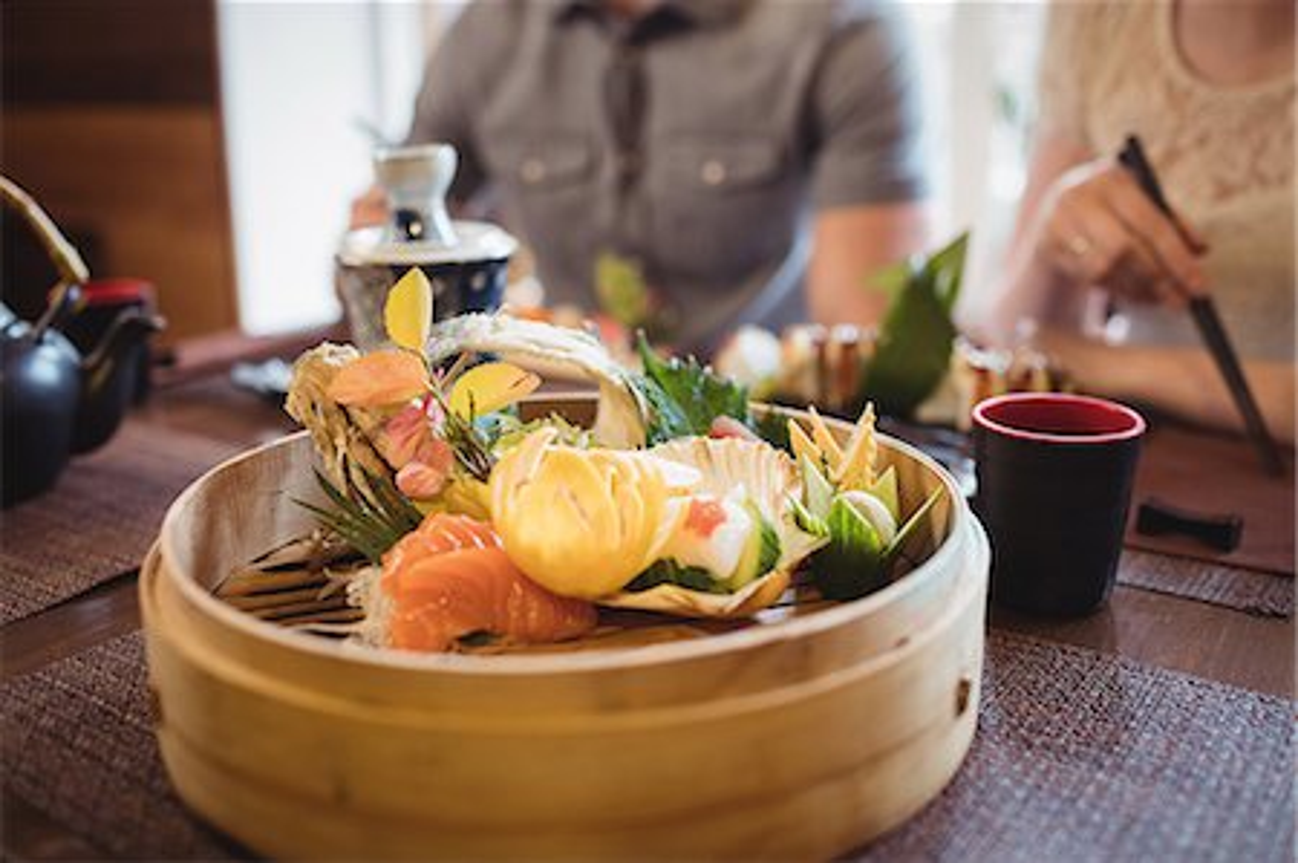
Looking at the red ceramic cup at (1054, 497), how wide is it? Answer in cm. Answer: 5.7 cm
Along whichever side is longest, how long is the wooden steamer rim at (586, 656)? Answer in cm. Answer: 24.5 cm
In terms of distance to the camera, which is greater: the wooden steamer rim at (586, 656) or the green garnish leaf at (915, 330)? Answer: the green garnish leaf
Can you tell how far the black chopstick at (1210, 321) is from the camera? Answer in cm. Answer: 94.1 cm
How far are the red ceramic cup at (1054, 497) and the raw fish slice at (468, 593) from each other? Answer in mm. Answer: 229 mm
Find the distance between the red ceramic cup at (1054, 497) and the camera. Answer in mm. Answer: 734 mm
